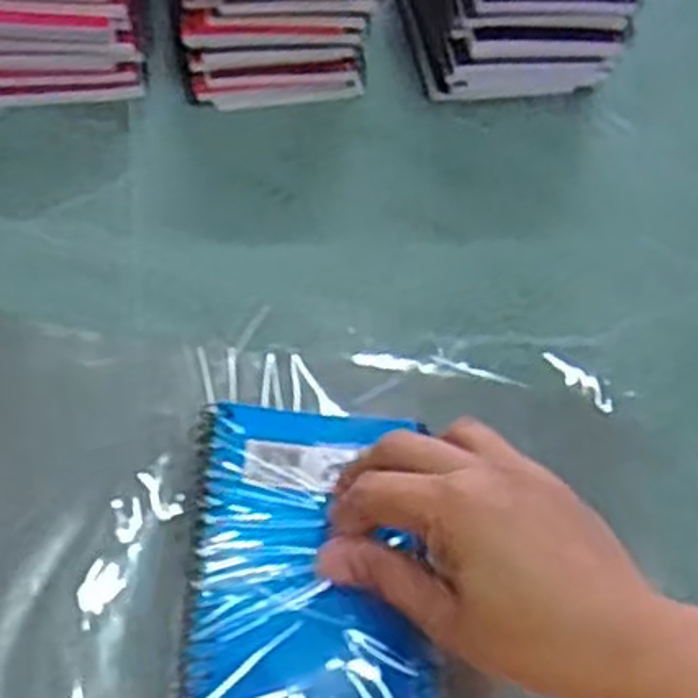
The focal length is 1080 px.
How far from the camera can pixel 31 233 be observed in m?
0.53

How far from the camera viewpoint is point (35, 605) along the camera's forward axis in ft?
1.42

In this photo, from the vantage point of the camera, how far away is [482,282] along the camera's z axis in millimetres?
546

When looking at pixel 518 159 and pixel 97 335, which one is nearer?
pixel 97 335

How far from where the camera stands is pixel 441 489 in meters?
0.35

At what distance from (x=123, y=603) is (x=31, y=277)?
0.17m

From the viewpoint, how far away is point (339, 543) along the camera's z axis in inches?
15.27

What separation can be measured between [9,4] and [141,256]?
0.14m

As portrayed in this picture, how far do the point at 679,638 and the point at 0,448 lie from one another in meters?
0.29

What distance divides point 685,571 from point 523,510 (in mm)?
172

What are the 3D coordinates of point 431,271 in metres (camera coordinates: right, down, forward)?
(0.041, -0.039, 0.543)

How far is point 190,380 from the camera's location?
0.49 m

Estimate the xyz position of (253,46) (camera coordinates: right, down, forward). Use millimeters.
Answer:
(-51, -160, 566)

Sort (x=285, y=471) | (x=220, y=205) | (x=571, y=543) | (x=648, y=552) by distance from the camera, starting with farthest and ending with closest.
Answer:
1. (x=220, y=205)
2. (x=648, y=552)
3. (x=285, y=471)
4. (x=571, y=543)

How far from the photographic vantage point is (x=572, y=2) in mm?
549

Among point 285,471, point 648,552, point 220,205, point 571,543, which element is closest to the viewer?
point 571,543

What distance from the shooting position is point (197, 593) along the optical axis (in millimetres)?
400

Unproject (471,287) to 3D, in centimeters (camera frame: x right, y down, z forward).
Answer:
(6.0, -3.1, 54.4)

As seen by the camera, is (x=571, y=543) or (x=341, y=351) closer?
(x=571, y=543)

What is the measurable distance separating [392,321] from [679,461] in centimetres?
14.5

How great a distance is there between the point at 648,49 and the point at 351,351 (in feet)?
0.88

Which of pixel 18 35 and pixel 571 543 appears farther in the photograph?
pixel 18 35

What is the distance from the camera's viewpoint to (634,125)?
599 millimetres
